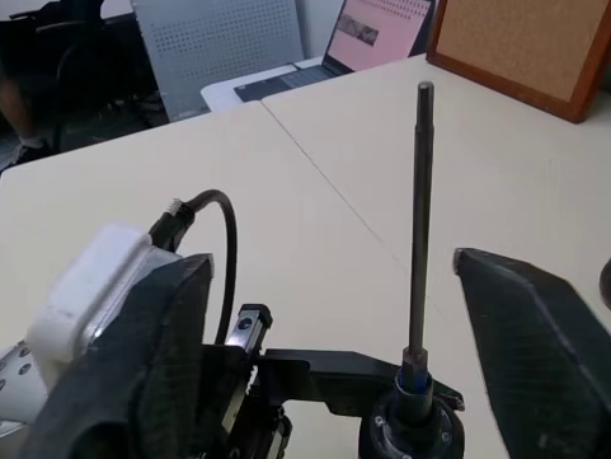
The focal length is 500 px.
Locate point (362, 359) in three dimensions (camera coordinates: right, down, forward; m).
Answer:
(0.021, 0.048, 0.188)

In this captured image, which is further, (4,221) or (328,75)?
(328,75)

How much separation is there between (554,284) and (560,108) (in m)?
0.614

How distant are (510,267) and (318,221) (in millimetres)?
412

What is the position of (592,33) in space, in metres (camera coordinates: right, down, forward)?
(0.321, -0.220, 0.565)

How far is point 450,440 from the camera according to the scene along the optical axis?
15.4 cm

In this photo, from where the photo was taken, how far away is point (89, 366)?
0.064 m

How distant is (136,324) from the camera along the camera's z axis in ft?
0.235

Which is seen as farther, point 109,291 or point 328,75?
point 328,75

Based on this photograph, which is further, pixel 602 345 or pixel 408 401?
pixel 408 401

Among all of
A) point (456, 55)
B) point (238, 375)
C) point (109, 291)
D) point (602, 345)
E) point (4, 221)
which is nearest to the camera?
point (602, 345)

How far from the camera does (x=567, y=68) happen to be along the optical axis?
0.598 metres

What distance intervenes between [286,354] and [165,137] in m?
0.569

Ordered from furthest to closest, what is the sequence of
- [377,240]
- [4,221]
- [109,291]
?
1. [4,221]
2. [377,240]
3. [109,291]

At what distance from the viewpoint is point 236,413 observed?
0.174m

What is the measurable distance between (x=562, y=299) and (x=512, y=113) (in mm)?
622

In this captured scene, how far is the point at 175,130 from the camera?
71.4cm

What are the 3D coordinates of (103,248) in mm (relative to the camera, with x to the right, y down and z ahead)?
(-58, 5, 142)

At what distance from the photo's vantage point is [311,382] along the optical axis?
0.622 ft

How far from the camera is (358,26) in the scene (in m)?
1.126

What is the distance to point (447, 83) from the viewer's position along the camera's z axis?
732 mm

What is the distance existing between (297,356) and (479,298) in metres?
0.106

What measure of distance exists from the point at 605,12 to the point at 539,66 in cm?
9.3
